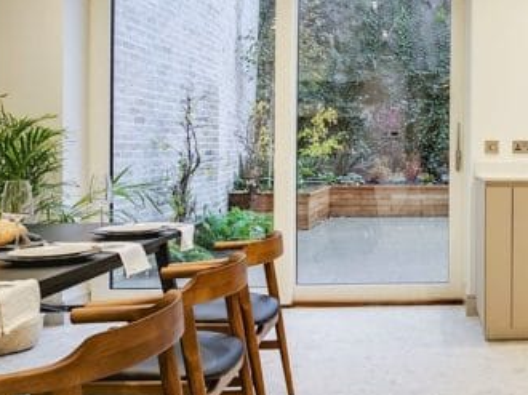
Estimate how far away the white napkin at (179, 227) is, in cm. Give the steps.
Opposite edges: (144, 224), (194, 227)
Physical span ~ 19.7 cm
Span in the image = sqrt((194 - 144)**2 + (227 - 224)**2) = 50 px
Focal length ~ 530 px
Distance = focal length * physical span / span in the image = 530 * 19.7 / 50 = 208.8 cm
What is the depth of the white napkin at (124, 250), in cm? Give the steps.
Opposite edges: (67, 244), (141, 244)
Physical span ~ 23.6 cm
Span in the image = 141 - 67 = 74 px
Distance = focal length * physical span / span in the image = 530 * 23.6 / 74 = 169.0 cm
